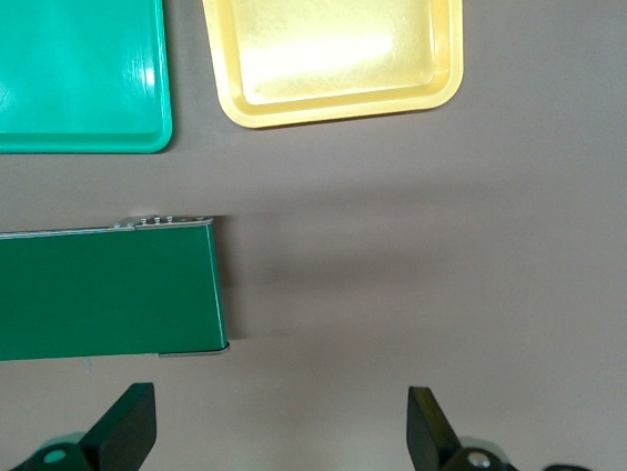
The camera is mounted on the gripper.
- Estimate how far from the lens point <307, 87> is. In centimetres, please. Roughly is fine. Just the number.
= 49
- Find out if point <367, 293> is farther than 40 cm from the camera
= Yes.
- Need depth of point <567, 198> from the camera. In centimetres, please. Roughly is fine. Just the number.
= 52
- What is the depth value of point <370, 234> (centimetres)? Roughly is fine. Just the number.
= 53
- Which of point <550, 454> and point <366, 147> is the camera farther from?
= point <550, 454>
